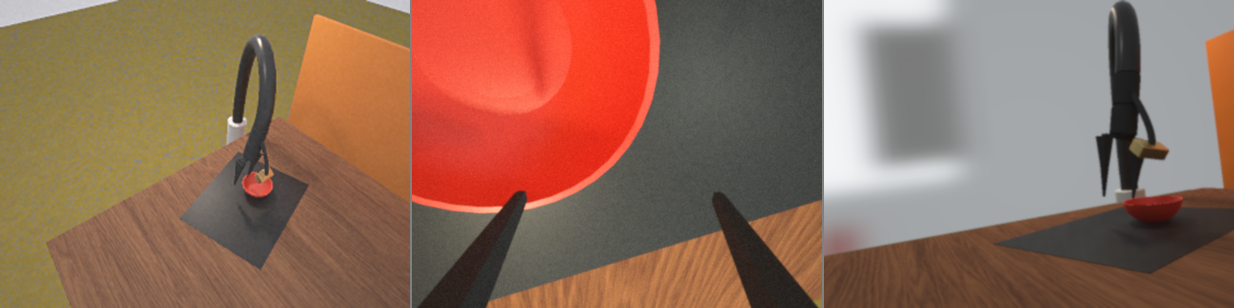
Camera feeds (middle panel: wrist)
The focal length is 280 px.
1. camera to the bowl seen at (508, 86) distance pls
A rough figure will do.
Roughly 5 in from the viewpoint.
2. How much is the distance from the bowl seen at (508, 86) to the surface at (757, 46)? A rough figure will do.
It's about 5 in.
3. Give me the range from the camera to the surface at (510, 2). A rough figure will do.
4 in, roughly.
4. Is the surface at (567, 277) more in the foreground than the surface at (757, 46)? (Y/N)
N
